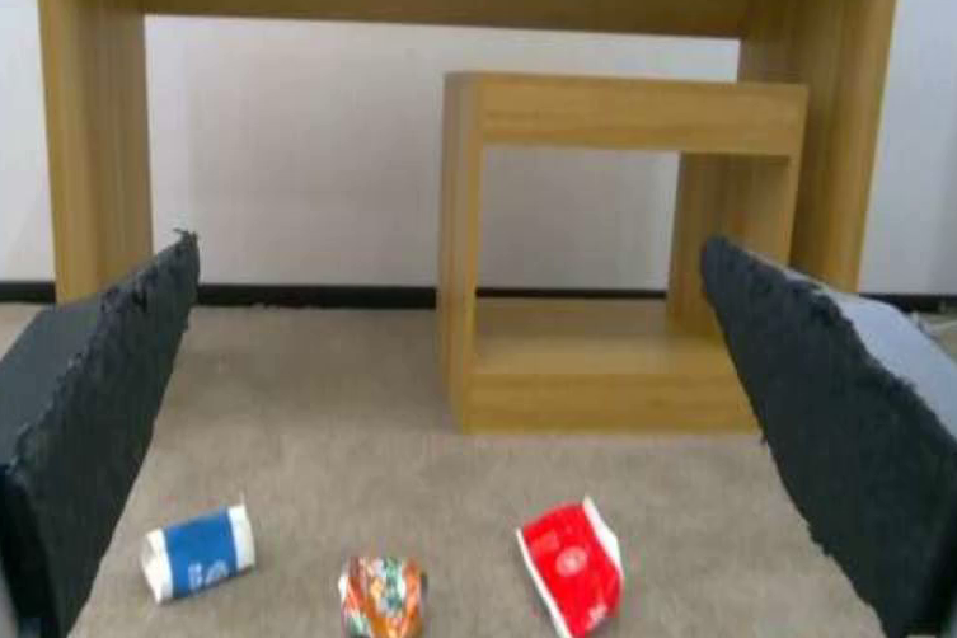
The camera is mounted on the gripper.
Prompt: From this vantage point, how far off is the blue-white carton in centimetres?
Response: 70.3

Prompt: How wide does the red paper box measure in centimetres?
Response: 10.2

